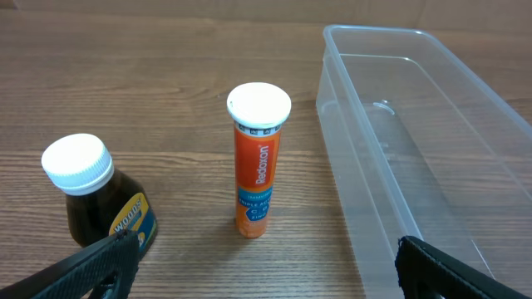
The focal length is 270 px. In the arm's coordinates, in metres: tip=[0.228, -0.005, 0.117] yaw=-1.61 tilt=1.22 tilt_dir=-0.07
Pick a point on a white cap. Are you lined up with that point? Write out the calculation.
White cap: pixel (76, 160)
Spot straight below the gripper: below the picture
Error right in the picture ≈ -0.095 m
Error up in the picture ≈ 0.049 m
Picture right, in the arm's axes = (cos(yaw), sin(yaw)) = (cos(-1.61), sin(-1.61)) = (-0.039, -0.999)
Picture up, in the arm's axes = (-sin(yaw), cos(yaw)) = (0.999, -0.039)
Move = error right · picture right + error up · picture up = -0.095 · (-0.039, -0.999) + 0.049 · (0.999, -0.039) = (0.053, 0.093) m
Goal = tip + move = (0.228, -0.005) + (0.053, 0.093) = (0.281, 0.088) m
Distance to move = √(0.053² + 0.093²) = 0.107 m
Lined up (within 0.02 m)? 0.107 ≥ 0.02, so no
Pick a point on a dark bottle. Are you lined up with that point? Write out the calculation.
Dark bottle: pixel (108, 203)
Spot straight below the gripper: below the picture
Error right in the picture ≈ -0.089 m
Error up in the picture ≈ 0.046 m
Picture right, in the arm's axes = (cos(yaw), sin(yaw)) = (cos(-1.61), sin(-1.61)) = (-0.039, -0.999)
Picture up, in the arm's axes = (-sin(yaw), cos(yaw)) = (0.999, -0.039)
Move = error right · picture right + error up · picture up = -0.089 · (-0.039, -0.999) + 0.046 · (0.999, -0.039) = (0.049, 0.087) m
Goal = tip + move = (0.228, -0.005) + (0.049, 0.087) = (0.277, 0.082) m
Distance to move = √(0.049² + 0.087²) = 0.100 m
Lined up (within 0.02 m)? 0.100 ≥ 0.02, so no
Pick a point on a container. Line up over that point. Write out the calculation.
Container: pixel (427, 137)
Spot straight below the gripper: below the picture
Error right in the picture ≈ 0.199 m
Error up in the picture ≈ 0.189 m
Picture right, in the arm's axes = (cos(yaw), sin(yaw)) = (cos(-1.61), sin(-1.61)) = (-0.039, -0.999)
Picture up, in the arm's axes = (-sin(yaw), cos(yaw)) = (0.999, -0.039)
Move = error right · picture right + error up · picture up = 0.199 · (-0.039, -0.999) + 0.189 · (0.999, -0.039) = (0.181, -0.206) m
Goal = tip + move = (0.228, -0.005) + (0.181, -0.206) = (0.409, -0.211) m
Distance to move = √(0.181² + (-0.206)²) = 0.274 m
Already lined up (within 0.02 m)? 0.274 ≥ 0.02, so no
